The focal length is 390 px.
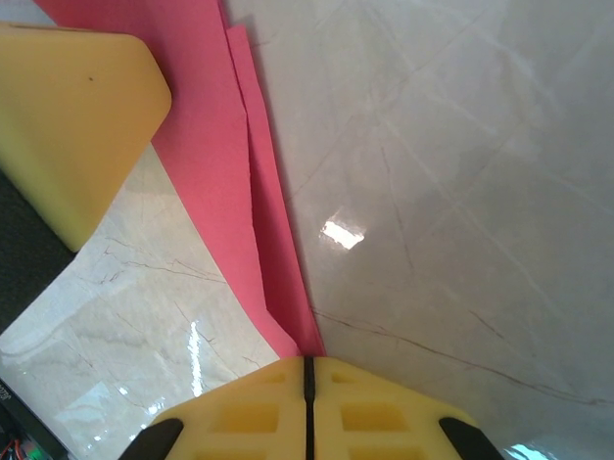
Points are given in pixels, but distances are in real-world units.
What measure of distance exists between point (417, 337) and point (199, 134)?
0.062 metres

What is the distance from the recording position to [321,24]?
61mm

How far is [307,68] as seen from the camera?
0.065 metres

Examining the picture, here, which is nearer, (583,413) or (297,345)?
(583,413)

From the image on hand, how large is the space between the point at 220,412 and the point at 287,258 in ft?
0.108

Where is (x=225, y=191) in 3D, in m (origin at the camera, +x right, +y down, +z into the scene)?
(-0.018, -0.009, 0.086)

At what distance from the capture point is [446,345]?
7.1 centimetres

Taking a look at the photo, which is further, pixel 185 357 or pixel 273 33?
pixel 185 357

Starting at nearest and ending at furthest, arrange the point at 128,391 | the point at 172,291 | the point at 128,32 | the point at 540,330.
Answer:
1. the point at 540,330
2. the point at 128,32
3. the point at 172,291
4. the point at 128,391

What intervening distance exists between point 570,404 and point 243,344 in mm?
76

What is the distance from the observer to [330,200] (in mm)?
73

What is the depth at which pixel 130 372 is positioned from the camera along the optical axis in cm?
16.3

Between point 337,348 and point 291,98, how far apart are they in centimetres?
5.5

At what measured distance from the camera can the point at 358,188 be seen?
0.069 metres

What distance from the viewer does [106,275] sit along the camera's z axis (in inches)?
5.49

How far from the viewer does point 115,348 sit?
0.533ft

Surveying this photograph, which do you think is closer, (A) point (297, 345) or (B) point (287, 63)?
(B) point (287, 63)

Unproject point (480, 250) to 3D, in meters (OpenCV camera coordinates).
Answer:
(0.027, 0.003, 0.061)

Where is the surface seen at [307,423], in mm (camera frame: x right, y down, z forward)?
(0, 34, 67)

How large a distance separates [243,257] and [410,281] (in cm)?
4.1

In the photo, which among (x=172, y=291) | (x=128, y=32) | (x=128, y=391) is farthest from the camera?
(x=128, y=391)

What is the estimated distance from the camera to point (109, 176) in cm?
6.7
